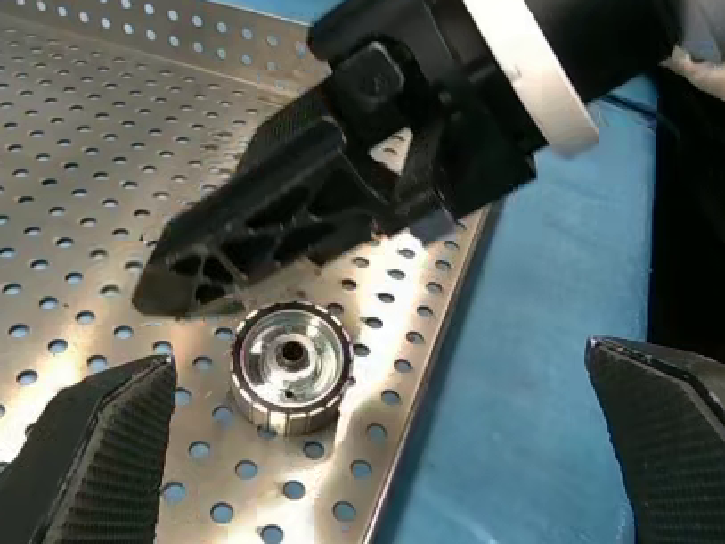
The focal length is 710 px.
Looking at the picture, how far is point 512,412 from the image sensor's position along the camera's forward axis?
24.4 cm

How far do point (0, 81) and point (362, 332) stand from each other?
0.240m

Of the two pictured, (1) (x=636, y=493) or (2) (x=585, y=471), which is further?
(2) (x=585, y=471)

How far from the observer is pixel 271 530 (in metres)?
0.192

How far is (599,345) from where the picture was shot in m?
0.109

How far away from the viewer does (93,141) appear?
314 millimetres

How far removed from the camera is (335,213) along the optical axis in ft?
0.549

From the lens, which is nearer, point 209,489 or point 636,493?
point 636,493

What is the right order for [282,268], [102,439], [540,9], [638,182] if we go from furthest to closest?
[638,182] > [282,268] > [540,9] > [102,439]

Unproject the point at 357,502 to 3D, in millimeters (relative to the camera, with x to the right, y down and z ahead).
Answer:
(-1, 66, 200)

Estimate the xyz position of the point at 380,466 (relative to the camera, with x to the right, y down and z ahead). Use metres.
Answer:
(0.005, 0.058, 0.210)

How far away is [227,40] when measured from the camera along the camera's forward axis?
15.18 inches

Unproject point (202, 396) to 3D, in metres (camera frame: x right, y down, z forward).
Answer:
(-0.051, 0.040, 0.220)

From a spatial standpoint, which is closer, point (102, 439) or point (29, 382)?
point (102, 439)

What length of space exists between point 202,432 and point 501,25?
0.142m

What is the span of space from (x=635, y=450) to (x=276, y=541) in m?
0.122

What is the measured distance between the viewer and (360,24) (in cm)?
16.3

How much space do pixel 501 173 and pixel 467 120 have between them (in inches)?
0.62

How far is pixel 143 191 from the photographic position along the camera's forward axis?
0.291 meters

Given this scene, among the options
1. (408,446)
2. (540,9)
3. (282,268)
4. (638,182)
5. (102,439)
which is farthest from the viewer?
(638,182)

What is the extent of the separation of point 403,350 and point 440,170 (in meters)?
0.098

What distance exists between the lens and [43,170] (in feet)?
0.962

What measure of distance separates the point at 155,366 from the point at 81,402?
0.060 ft
